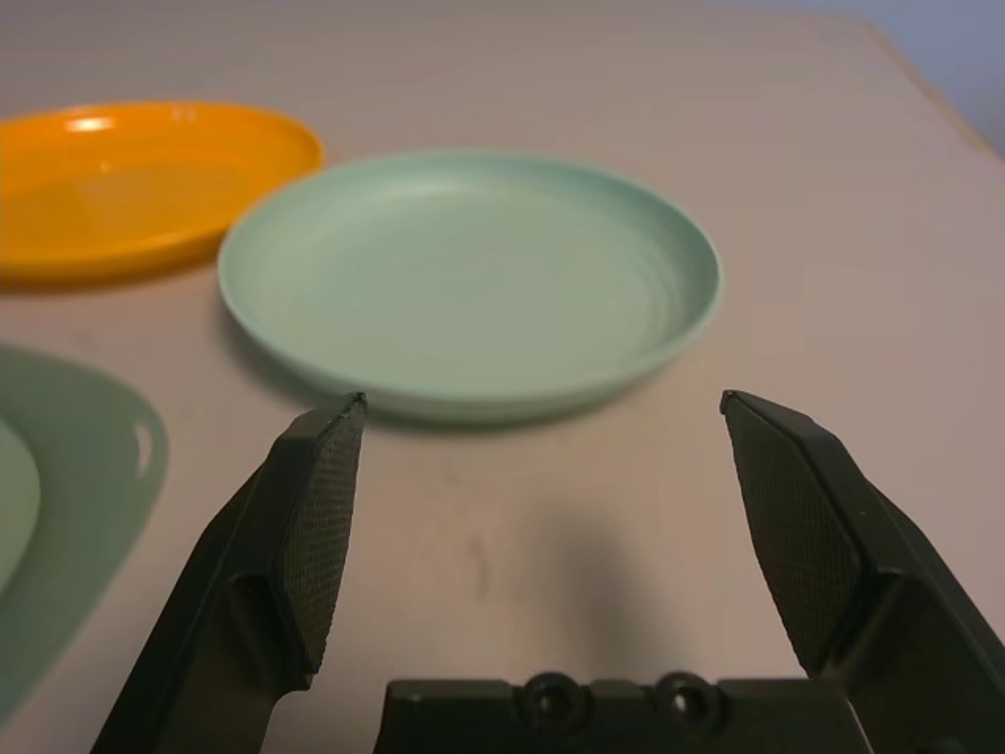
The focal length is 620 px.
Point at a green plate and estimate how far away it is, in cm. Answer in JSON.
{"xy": [470, 275], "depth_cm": 26.2}
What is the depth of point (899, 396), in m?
0.219
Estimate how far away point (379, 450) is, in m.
0.193
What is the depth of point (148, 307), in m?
0.242
